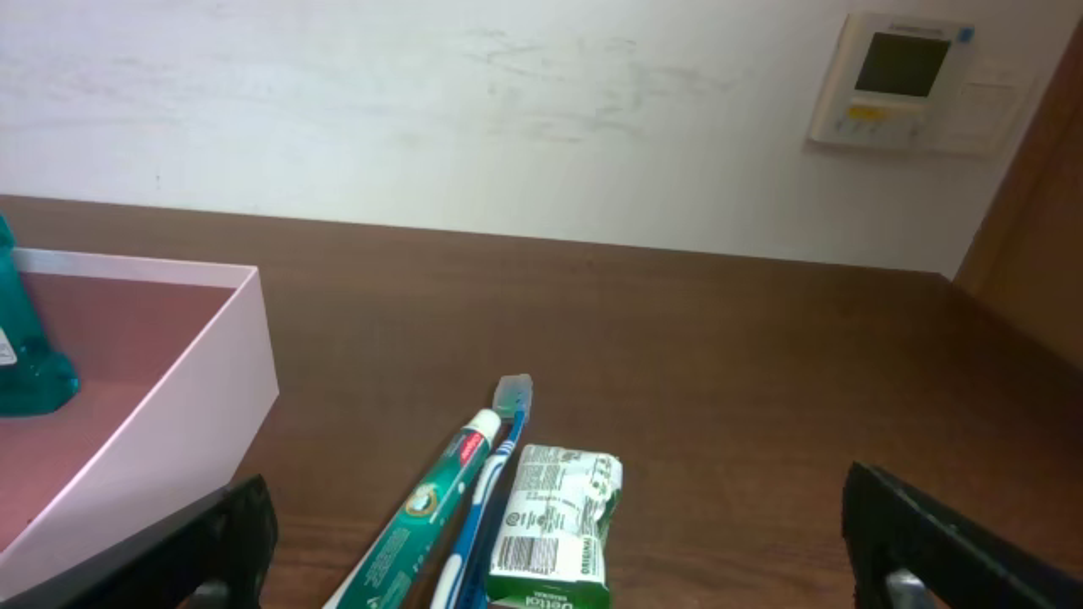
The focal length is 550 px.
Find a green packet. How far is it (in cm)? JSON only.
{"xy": [547, 565], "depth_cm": 23.5}
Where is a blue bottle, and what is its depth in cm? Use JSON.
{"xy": [39, 381], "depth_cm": 30.9}
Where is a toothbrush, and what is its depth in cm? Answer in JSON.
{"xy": [513, 396], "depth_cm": 36.1}
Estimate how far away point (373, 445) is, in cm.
33.0
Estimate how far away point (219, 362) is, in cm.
27.2
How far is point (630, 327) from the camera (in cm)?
48.4
